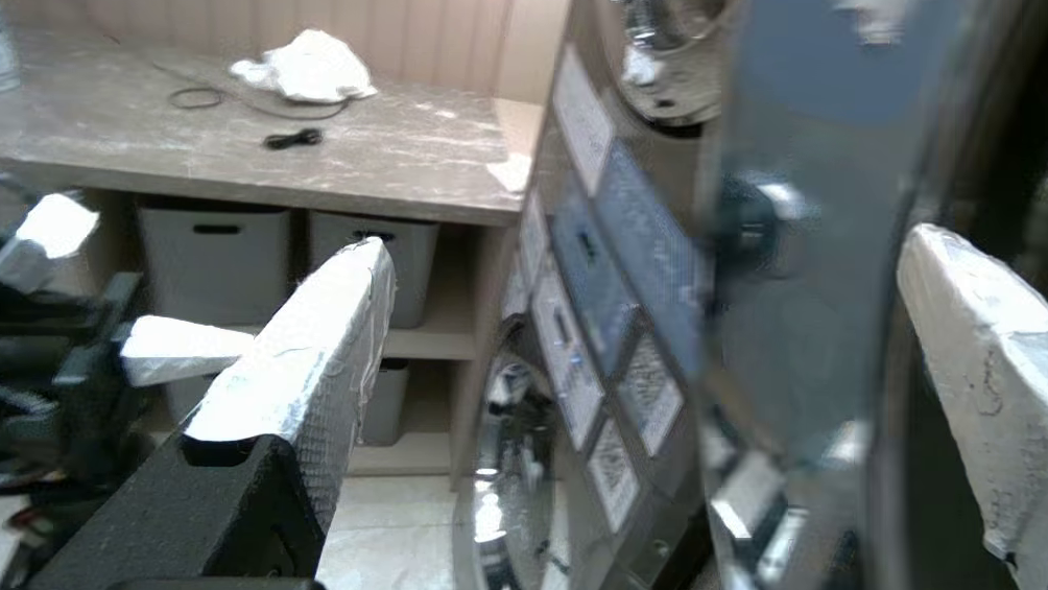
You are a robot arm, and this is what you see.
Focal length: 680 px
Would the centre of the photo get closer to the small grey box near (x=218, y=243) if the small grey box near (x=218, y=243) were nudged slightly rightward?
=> yes
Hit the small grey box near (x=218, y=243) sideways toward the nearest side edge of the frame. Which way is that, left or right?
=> left
